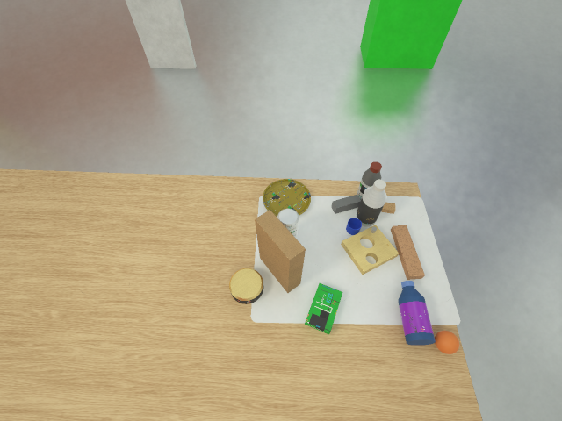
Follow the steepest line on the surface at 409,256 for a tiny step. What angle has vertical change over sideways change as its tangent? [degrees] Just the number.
0
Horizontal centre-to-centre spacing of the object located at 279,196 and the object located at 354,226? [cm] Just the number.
22
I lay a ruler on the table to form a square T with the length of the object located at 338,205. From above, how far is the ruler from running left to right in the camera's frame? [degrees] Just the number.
72
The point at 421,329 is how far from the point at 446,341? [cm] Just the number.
6
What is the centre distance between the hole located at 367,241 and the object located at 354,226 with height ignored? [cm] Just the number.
6
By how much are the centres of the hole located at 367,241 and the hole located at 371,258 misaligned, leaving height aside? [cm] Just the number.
5
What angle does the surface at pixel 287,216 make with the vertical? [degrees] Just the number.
90
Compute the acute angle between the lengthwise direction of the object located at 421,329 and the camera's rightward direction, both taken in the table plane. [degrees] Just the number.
89
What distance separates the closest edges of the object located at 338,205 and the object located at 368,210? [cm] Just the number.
1
